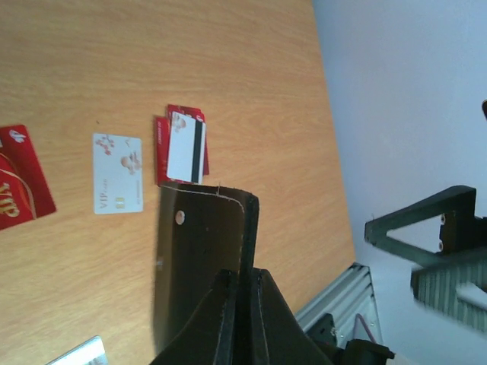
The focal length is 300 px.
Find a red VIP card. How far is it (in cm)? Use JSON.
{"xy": [26, 199], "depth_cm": 26.4}
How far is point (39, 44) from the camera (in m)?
0.282
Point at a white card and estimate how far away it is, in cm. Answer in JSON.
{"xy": [117, 153], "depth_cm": 32.7}
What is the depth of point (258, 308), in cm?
6.8
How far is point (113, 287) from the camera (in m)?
0.310
